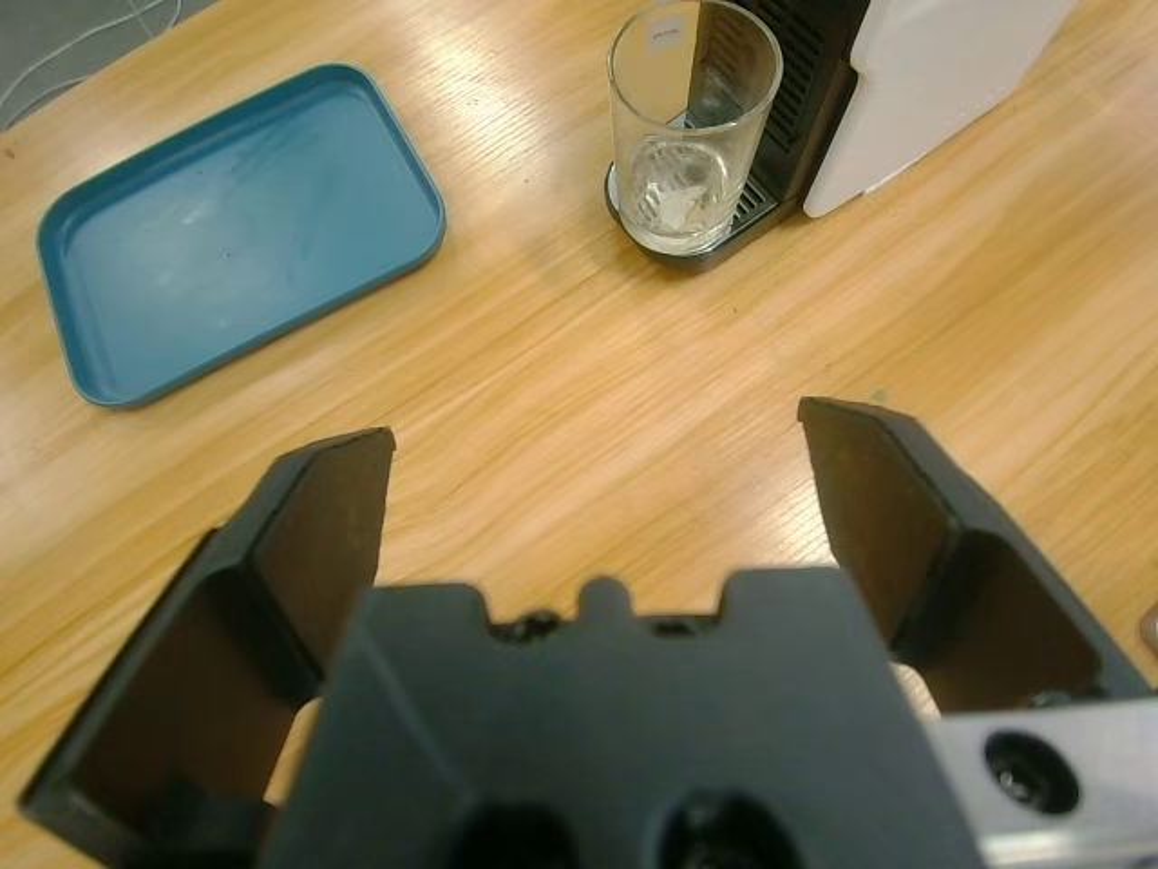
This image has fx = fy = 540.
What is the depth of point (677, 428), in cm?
29.6
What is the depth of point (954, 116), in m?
0.308
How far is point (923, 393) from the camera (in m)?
0.295
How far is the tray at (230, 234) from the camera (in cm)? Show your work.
True size: about 24.0 cm
Opposite edges: (57, 321), (409, 143)
Size in the image = sqrt((409 - 57)^2 + (321 - 143)^2) = 394 px
Depth = focal length * true size / size in the image = 540 * 24.0 / 394 = 32.9 cm
